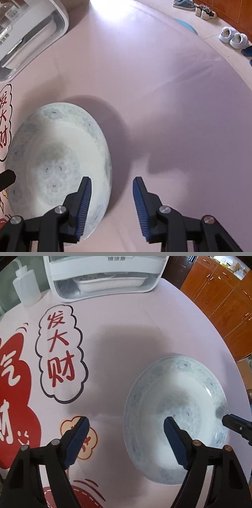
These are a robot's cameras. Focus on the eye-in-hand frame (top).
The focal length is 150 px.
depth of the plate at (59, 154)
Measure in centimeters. That's 17.4 centimeters.
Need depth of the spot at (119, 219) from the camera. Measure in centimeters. I'd estimate 13.7 centimeters.
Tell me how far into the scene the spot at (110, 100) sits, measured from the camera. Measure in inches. The depth is 7.4 inches.
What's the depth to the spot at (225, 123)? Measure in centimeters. Close to 14.0 centimeters.
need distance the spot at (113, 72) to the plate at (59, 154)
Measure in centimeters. About 13.1 centimeters, straight-line.
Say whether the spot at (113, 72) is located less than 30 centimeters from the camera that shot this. Yes.
